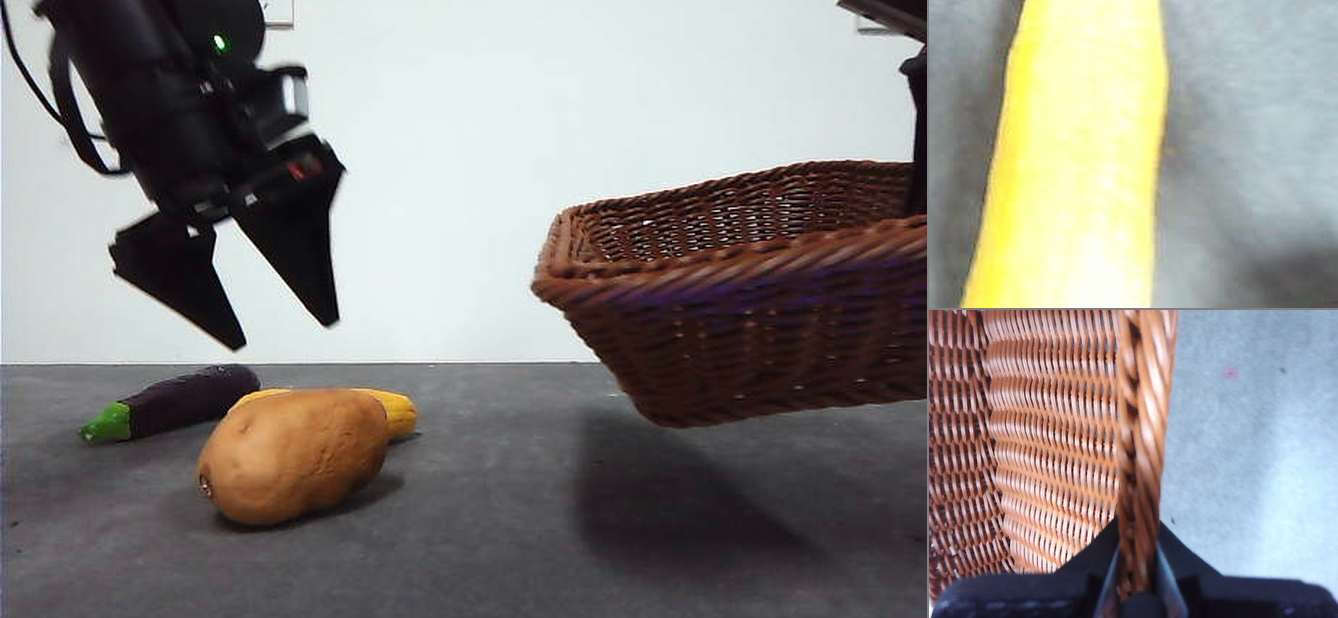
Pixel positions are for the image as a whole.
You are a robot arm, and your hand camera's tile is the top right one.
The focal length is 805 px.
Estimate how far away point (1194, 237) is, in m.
0.221
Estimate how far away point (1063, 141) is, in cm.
17.9
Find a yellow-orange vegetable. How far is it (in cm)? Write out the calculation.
Location: (1066, 204)
Edges: (986, 191), (1155, 204)
Size in the image = sqrt((1155 - 986)**2 + (204 - 191)**2) = 169 px
Physical size ~ 3.9 cm
Distance from the camera = focal length * physical size / size in the image = 805 * 3.9 / 169 = 18.6 cm
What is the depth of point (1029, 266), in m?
0.174
